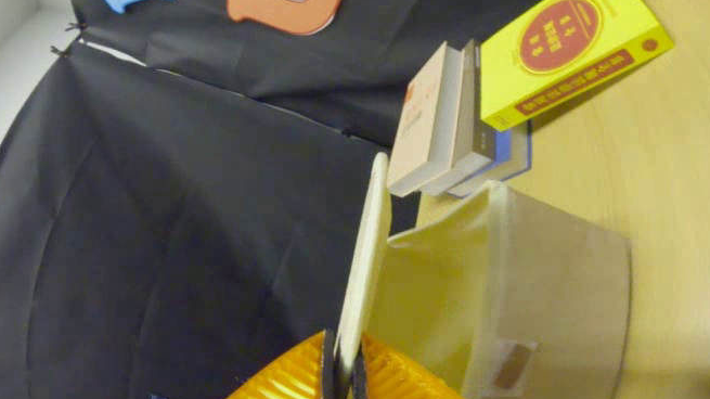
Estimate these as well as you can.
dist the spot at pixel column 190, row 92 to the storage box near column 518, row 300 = 120.2 centimetres
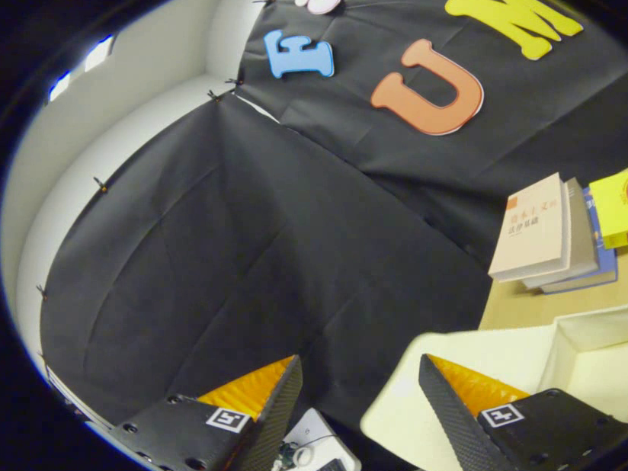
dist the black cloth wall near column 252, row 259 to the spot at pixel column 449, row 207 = 76.8 centimetres
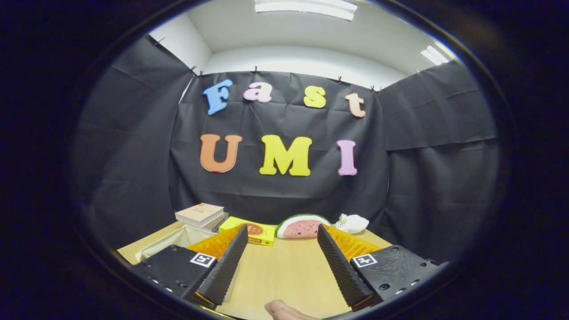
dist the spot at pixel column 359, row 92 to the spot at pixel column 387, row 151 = 75.0 centimetres
